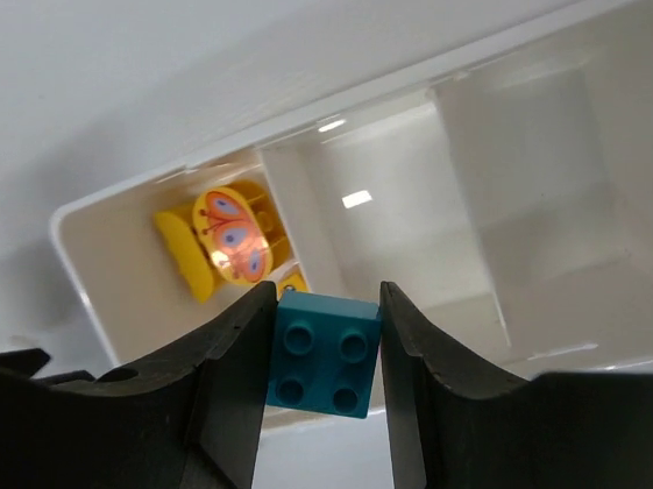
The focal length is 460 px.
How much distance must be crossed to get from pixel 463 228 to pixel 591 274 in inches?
3.07

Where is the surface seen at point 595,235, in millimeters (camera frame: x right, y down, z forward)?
(155, -5, 255)

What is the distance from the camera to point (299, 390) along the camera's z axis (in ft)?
0.438

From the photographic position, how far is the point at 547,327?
22.8cm

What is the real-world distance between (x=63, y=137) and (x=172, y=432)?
32.1cm

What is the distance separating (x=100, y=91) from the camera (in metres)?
0.304

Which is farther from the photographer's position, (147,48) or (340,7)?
(147,48)

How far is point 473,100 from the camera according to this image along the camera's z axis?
0.823ft

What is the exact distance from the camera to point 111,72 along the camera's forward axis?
0.299 meters

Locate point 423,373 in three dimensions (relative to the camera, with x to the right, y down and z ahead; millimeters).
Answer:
(16, 22, 77)

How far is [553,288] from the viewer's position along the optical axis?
10.41 inches

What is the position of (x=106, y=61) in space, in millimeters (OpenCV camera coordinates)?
(-143, -119, 297)

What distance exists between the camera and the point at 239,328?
103 mm

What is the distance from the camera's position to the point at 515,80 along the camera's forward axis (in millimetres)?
243

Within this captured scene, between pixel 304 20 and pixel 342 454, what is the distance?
296mm

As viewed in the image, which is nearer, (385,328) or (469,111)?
(385,328)

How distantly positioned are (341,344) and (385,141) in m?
0.167

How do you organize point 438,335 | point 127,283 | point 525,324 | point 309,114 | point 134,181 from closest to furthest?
1. point 438,335
2. point 309,114
3. point 134,181
4. point 525,324
5. point 127,283

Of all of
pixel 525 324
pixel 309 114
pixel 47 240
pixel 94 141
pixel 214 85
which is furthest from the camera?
pixel 47 240

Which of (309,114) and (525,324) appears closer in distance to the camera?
(309,114)

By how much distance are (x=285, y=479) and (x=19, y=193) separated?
294 millimetres

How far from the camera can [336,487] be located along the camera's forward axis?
347 millimetres

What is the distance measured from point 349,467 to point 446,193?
21.5 centimetres
